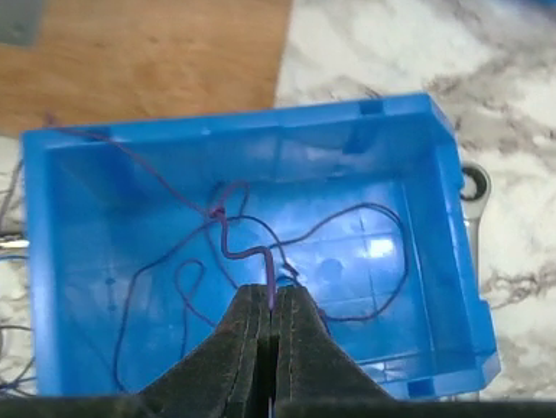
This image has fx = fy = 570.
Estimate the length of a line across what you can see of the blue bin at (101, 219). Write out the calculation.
Actual span ≈ 23.7 cm
Edge pixels: (31, 282), (467, 241)
Span in pixels = √((467 − 31)² + (282 − 241)²) = 438 px
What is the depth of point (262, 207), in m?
0.38
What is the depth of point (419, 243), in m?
0.38
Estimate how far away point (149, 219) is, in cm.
37.3
